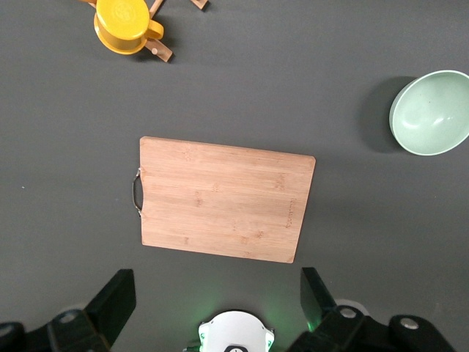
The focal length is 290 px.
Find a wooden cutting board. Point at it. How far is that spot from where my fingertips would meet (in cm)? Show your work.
Where the fingertips would meet: pixel (218, 286), depth ≈ 16.4 cm
Wooden cutting board: pixel (217, 199), depth ≈ 56.5 cm
Forward = object depth - fingertip depth = 56.5 - 16.4 = 40.1 cm
Right of the fingertips ≈ -2.8 cm
Down from the fingertips ≈ -2.1 cm
Straight-line distance = sqrt(forward^2 + right^2 + down^2) = sqrt(40.1^2 + (-2.8)^2 + (-2.1)^2) = 40.3 cm
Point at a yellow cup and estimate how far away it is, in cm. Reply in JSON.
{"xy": [124, 27], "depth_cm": 37.9}
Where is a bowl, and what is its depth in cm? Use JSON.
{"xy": [429, 115], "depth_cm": 49.0}
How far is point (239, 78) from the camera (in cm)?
49.5
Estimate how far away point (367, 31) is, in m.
0.460
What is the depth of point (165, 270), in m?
0.649
